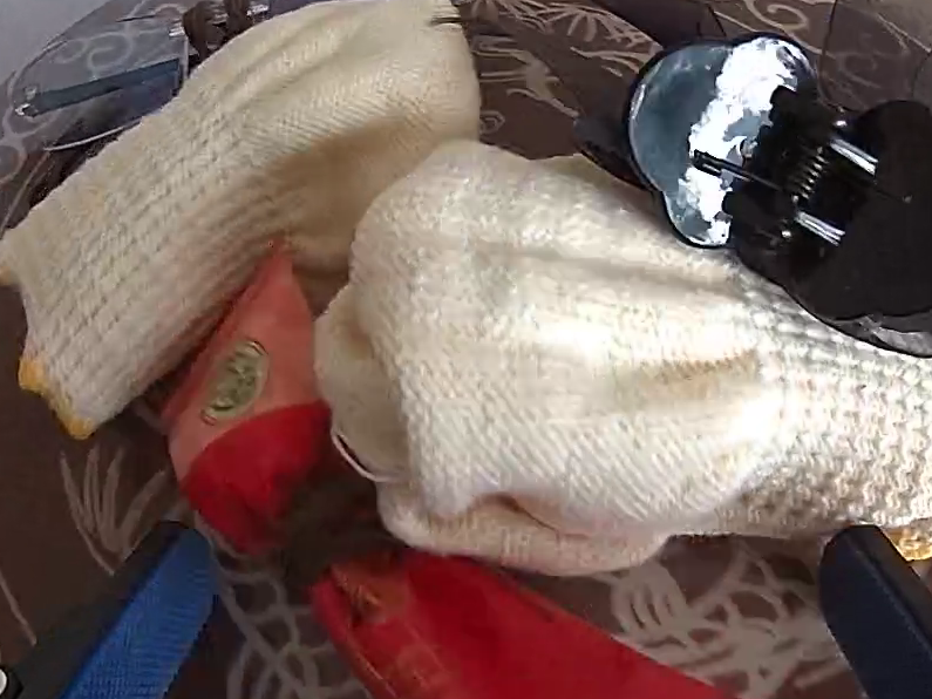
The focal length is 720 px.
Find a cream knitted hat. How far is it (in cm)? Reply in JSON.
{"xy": [559, 386], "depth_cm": 7.4}
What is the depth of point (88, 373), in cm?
10.8
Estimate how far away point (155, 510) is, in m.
0.118
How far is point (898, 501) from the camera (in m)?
0.091
